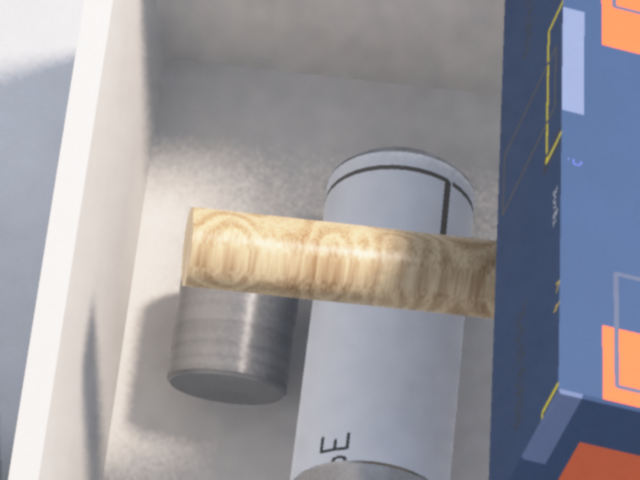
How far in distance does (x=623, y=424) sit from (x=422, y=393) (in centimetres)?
20.7

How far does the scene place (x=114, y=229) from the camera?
0.90 meters

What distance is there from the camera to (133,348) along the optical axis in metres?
0.97

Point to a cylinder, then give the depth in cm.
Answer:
(232, 345), 92.5 cm

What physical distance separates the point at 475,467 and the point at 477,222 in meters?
0.09

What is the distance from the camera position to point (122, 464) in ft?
3.14

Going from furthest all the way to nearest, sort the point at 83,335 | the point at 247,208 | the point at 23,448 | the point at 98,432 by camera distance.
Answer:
1. the point at 247,208
2. the point at 98,432
3. the point at 83,335
4. the point at 23,448

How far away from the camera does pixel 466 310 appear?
0.83 meters

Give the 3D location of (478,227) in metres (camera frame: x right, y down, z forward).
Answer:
(0.058, -0.005, 0.983)

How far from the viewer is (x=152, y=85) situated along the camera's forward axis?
3.184ft

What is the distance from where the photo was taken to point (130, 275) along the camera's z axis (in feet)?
3.18

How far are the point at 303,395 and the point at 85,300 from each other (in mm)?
95

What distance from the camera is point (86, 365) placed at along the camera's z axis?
869 mm

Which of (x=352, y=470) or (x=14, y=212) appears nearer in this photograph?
(x=352, y=470)

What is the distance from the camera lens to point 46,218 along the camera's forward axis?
987 mm

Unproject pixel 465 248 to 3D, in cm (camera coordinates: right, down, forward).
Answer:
(4.5, 0.3, 82.9)

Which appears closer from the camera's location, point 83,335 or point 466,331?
point 83,335

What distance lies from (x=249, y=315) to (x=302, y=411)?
4.7 centimetres
